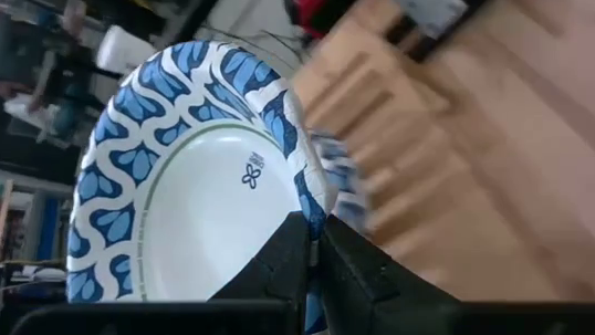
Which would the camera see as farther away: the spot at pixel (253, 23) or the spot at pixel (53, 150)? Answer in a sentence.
Comparing how far the spot at pixel (253, 23) and the spot at pixel (53, 150) are from the camera, the farther is the spot at pixel (53, 150).
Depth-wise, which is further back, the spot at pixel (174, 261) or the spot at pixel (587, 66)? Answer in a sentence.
Comparing how far the spot at pixel (174, 261) and the spot at pixel (587, 66) are from the camera, the farther is the spot at pixel (587, 66).
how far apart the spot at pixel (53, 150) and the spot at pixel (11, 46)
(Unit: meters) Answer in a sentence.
The direct distance between the spot at pixel (53, 150) and the spot at pixel (11, 46) works out to 1.406 m.
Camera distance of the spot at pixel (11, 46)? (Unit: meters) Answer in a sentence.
The spot at pixel (11, 46) appears at a camera distance of 3.196 m.
